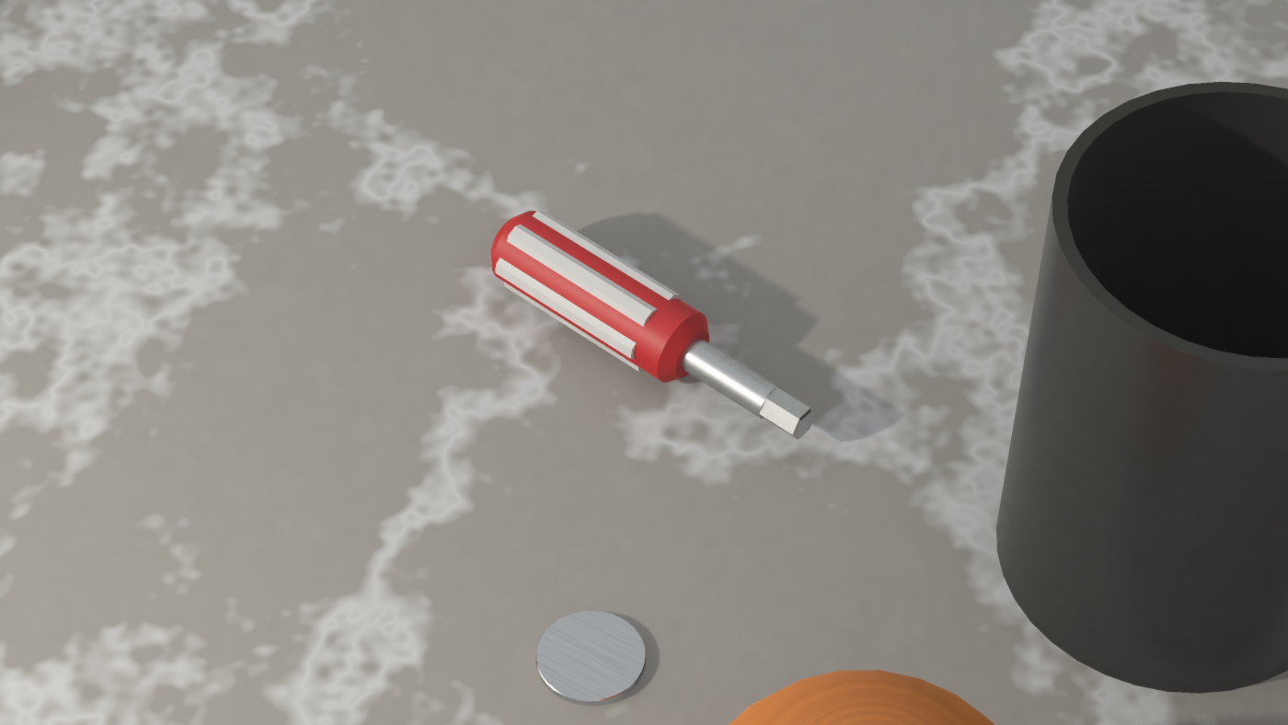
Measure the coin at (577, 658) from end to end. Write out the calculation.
True size ≈ 2.3 cm
Edges: (535, 658), (645, 658)
Size in pixels = 645 - 535 = 110 px
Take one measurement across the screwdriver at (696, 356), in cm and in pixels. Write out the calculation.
True size ≈ 8.9 cm
Edges: (499, 231), (809, 428)
Size in pixels = √((809 - 499)² + (428 - 231)²) = 367 px
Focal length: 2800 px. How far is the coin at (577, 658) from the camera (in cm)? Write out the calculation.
Distance from the camera = focal length · true size / size in pixels = 2800 · 2.3 / 110 = 58.5 cm
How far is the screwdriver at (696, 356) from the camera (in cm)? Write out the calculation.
Distance from the camera = focal length · true size / size in pixels = 2800 · 8.9 / 367 = 67.9 cm
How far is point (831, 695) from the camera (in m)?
0.519
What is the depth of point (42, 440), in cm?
63.9
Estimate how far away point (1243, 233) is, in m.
0.595
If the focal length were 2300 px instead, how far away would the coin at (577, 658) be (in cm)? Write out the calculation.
Distance from the camera = focal length · true size / size in pixels = 2300 · 2.3 / 110 = 48.1 cm
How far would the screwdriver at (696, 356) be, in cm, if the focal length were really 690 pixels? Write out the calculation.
Distance from the camera = focal length · true size / size in pixels = 690 · 8.9 / 367 = 16.7 cm
